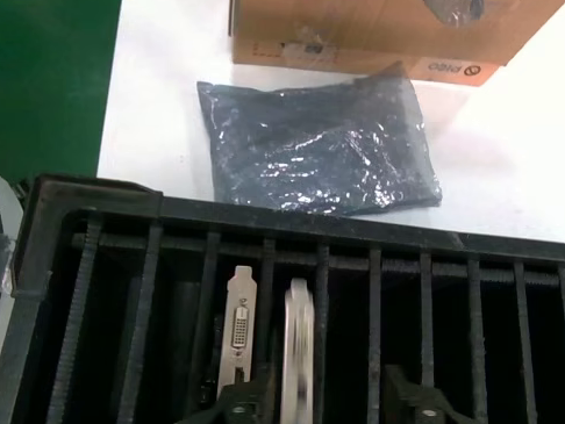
distance camera point (163, 302)
Tell me briefly.
Close to 36.3 cm.
Find the distance between point (256, 120) and the camera. Tell me briefly.
It's about 47.4 cm away.
Judging from the image, how far is point (242, 353) from point (163, 302)? Tell me briefly.
I'd say 11.2 cm.
From where the camera is, is point (204, 310) the more distant one compared to point (502, 11)?
no
I want to know how far point (242, 353) is from the camera. Tell me briefly.
Point (242, 353) sits about 27.7 cm away.
How much distance separates the camera from point (49, 277)? Tell me briefly.
I'd estimate 27.2 cm.
What depth does the camera see point (542, 234) at? Tell me briefly.
49.8 cm, roughly.
Give an estimate of the distance between point (256, 120) and point (502, 11). Tell me briefly.
About 26.2 cm, straight-line.
